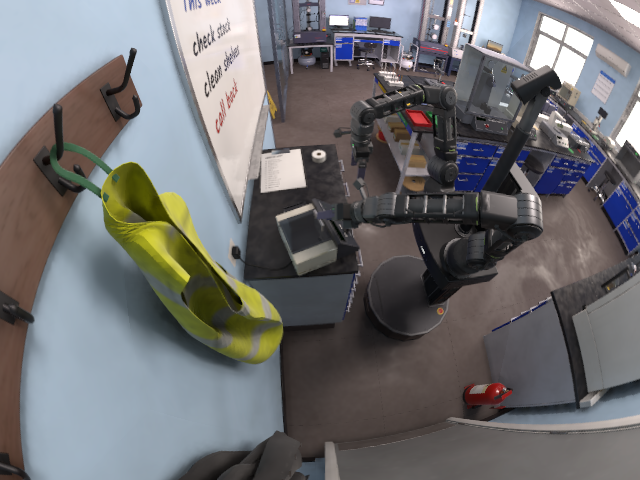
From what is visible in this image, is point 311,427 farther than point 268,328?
Yes

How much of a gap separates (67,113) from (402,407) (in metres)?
1.949

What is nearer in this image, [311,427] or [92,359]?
[92,359]

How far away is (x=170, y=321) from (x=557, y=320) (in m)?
1.657

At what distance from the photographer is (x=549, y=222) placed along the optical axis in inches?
86.34

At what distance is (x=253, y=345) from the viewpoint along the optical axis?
60.7 cm

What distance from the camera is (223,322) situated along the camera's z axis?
0.514m

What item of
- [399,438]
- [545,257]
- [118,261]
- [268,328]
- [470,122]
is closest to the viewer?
[118,261]

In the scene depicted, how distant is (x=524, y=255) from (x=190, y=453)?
2.881 metres

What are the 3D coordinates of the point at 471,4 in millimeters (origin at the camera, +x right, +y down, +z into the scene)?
(3598, -5593, 3242)

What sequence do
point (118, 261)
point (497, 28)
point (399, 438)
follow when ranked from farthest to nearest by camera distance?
point (497, 28), point (399, 438), point (118, 261)

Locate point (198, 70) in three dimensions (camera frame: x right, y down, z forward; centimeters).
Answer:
(-31.6, -44.0, 49.3)

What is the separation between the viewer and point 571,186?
7.153 feet

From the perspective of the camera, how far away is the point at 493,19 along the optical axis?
3.421 metres

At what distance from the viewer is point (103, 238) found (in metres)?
0.247

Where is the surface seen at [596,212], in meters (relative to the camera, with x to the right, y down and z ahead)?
(4.616, -0.459, 2.311)

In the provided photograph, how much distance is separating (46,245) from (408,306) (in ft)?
5.495

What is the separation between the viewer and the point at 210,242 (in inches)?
25.16

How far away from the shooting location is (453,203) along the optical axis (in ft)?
1.628

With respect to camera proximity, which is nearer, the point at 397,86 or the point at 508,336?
the point at 508,336

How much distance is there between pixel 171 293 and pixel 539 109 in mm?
918

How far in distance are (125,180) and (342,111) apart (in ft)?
11.955

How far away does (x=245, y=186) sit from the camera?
98.8cm
